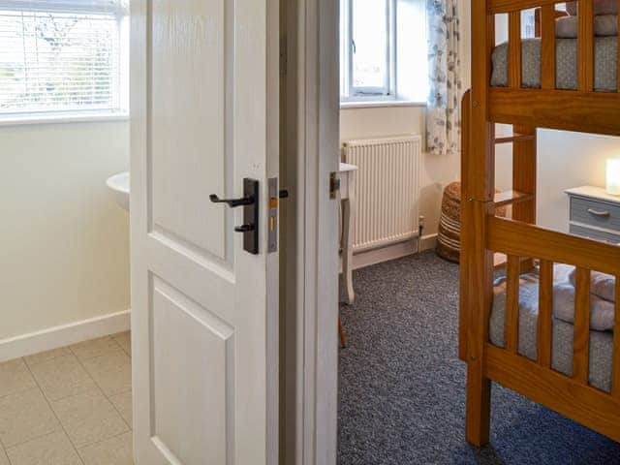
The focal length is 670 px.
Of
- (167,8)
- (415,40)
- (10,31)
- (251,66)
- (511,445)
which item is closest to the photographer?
(251,66)

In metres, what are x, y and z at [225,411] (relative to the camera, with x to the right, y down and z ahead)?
(-0.21, 0.44, 1.65)

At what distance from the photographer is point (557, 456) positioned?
2.29 metres

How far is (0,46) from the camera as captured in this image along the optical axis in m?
2.93

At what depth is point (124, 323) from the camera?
337cm

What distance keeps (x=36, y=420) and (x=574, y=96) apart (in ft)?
7.11

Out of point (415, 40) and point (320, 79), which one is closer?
point (320, 79)

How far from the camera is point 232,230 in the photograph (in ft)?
5.11

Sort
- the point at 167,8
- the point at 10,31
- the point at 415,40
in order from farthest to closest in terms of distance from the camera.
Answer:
1. the point at 415,40
2. the point at 10,31
3. the point at 167,8

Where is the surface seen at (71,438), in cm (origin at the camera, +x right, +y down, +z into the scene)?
(-85, 74, 241)

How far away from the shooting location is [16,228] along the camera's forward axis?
300 centimetres

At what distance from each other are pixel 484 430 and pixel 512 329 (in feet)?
1.35

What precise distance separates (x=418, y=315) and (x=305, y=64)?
239 cm

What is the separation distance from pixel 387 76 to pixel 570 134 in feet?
4.27

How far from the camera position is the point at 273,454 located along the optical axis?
1.49m

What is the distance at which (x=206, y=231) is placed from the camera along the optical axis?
1.65 m

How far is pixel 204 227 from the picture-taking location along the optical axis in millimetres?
1660

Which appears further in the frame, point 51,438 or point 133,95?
point 51,438

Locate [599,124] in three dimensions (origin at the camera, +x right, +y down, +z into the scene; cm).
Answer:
(78, -29, 182)

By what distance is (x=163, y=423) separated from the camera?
6.58 ft

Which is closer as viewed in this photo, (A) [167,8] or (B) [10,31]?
(A) [167,8]

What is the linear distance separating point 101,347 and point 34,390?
18.2 inches

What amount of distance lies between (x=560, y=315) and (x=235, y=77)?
49.3 inches
